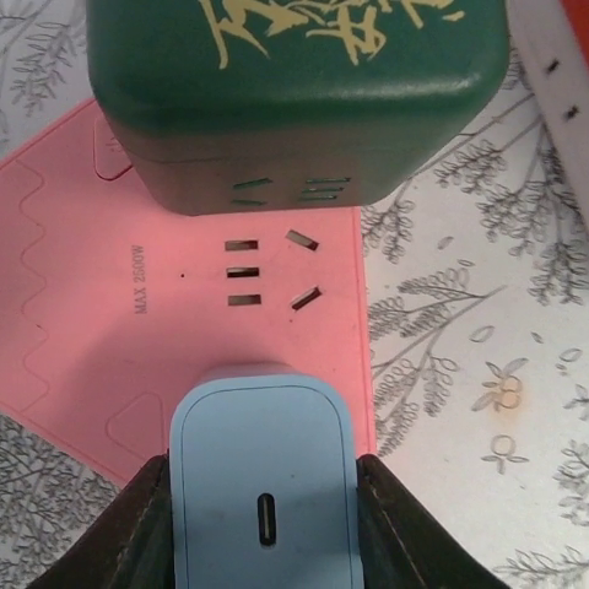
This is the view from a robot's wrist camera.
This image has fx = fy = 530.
<question>If you stood facing the lens, would the pink triangular power strip be on your right compared to the dark green cube adapter?</question>
<answer>Yes</answer>
<question>If the photo were rotated 180 degrees, which side would the pink triangular power strip end up on, left or right?</question>
<answer>Right</answer>
<question>Moving your eyes downward from the top of the picture, which do you hit first: the pink triangular power strip or the dark green cube adapter?</question>
<answer>The dark green cube adapter</answer>
<question>Scanning the photo from top to bottom, which of the pink triangular power strip or the dark green cube adapter would you reach first?</question>
<answer>The dark green cube adapter</answer>
